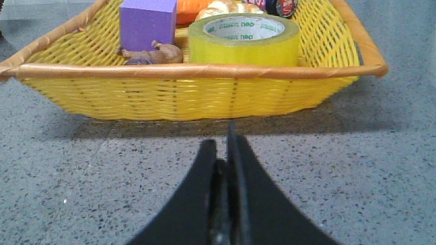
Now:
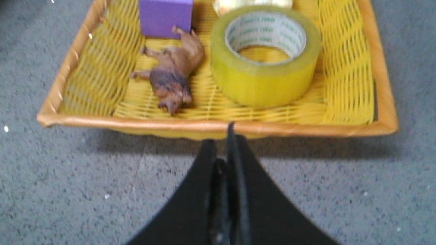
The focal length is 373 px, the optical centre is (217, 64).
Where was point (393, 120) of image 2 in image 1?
[379, 60]
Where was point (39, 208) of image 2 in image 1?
out of view
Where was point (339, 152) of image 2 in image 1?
[330, 128]
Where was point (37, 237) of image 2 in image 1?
out of view
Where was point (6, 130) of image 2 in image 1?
out of view
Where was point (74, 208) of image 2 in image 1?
[13, 184]
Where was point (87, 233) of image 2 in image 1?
[22, 205]
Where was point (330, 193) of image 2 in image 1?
[324, 159]
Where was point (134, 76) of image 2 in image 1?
hidden
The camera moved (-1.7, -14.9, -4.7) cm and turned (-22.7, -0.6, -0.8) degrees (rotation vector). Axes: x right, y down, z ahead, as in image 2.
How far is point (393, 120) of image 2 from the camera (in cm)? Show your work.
In image 1: (379, 60)
Lens distortion: small
With the camera's turn undone = (379, 60) rotated by (22.7, 0.6, 0.8) degrees = (399, -95)
Shift in y = -95 − 120 = -215 px
Pixels from centre = -95 − 64 = -159 px
Depth = (focal length × move down − pixels from centre × move ahead) ÷ shift = (373 × (-14.9) − (-159) × (-4.7)) ÷ (-215) = (-5557.7 − 747.3) ÷ (-215) = -6305 ÷ (-215) = 29.3 cm
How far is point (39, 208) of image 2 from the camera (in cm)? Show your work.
In image 1: out of view, so can't triangulate
Depth by eye ≈ 32.4 cm
